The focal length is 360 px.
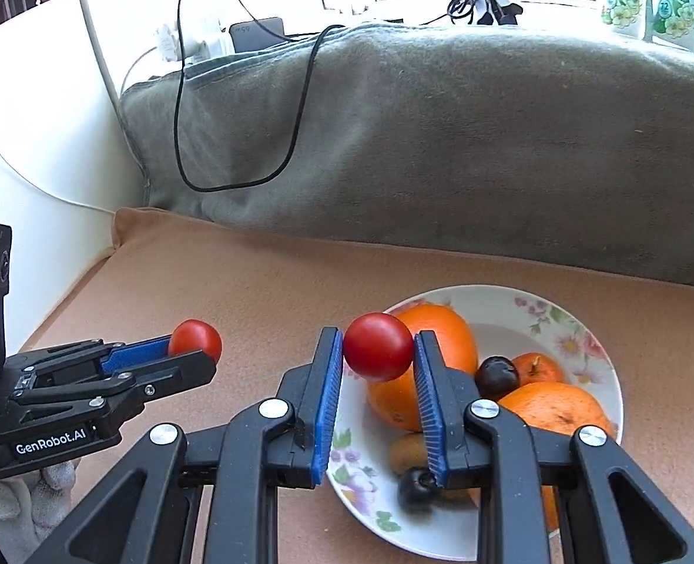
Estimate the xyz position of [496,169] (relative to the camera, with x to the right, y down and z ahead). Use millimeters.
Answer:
(99, -73, 216)

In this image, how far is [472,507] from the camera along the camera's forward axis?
6.26 inches

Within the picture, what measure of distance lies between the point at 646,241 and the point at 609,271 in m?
0.043

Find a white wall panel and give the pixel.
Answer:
[7,113]

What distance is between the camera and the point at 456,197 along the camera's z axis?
0.806 ft

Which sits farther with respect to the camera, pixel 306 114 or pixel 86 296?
pixel 86 296

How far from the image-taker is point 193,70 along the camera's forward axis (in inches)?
10.47

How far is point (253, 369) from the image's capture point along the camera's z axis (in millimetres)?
273

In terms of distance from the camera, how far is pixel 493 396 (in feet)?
0.570

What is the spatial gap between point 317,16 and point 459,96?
2.880 ft

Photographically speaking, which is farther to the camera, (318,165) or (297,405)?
(318,165)

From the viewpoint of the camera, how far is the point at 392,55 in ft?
0.649

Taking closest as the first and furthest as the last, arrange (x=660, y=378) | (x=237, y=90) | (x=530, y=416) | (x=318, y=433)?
(x=318, y=433), (x=530, y=416), (x=660, y=378), (x=237, y=90)

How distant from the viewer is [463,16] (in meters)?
0.222

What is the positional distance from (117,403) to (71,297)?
403 mm

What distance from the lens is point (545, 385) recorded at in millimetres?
136

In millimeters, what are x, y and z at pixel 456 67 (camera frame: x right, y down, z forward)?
(65, -128, 182)

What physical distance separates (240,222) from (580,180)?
32.4cm
